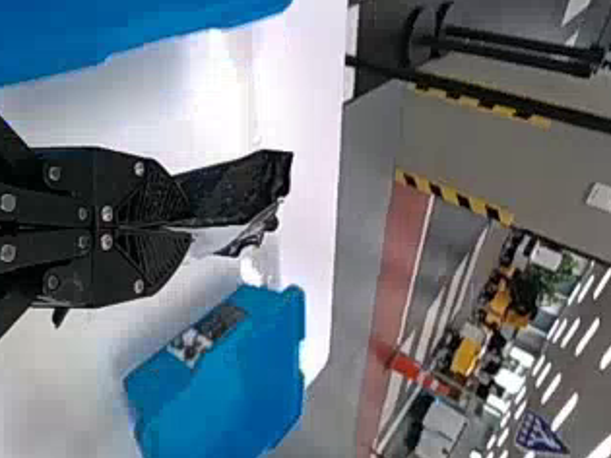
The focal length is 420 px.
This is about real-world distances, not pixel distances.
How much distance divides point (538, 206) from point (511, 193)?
0.16 metres

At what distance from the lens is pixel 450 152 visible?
8.060 ft

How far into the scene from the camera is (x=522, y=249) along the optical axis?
29.285ft

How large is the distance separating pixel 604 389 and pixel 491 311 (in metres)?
3.20

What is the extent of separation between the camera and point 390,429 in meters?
6.66

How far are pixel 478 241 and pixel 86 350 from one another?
6.69m

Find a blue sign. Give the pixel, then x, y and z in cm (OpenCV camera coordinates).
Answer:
(542, 435), at (239.8, 209.8, 412.8)

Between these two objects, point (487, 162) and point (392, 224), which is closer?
point (487, 162)

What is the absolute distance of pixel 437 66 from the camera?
2460 millimetres

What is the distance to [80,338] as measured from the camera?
0.38 m

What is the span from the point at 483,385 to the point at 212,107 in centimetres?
908.7

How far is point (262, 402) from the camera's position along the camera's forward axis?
0.61 meters

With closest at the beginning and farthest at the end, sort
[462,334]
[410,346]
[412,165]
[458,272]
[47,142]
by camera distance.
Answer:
[47,142] → [412,165] → [410,346] → [458,272] → [462,334]

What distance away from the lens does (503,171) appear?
2.31m

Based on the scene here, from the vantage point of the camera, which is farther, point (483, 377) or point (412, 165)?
point (483, 377)

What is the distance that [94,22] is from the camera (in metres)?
0.23

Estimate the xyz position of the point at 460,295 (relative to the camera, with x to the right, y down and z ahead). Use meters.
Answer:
(2.684, 1.158, 7.145)

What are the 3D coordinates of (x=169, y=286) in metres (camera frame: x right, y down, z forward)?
(-0.140, 0.059, 0.440)
